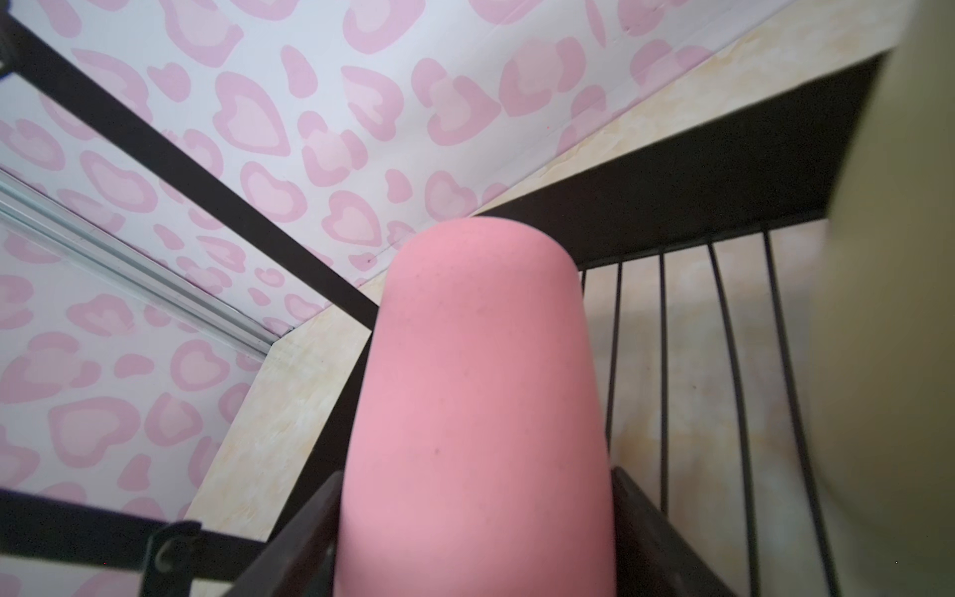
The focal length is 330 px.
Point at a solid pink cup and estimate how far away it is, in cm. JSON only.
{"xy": [479, 504], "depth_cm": 6.1}
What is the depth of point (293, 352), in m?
0.438
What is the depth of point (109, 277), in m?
0.438
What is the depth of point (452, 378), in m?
0.074
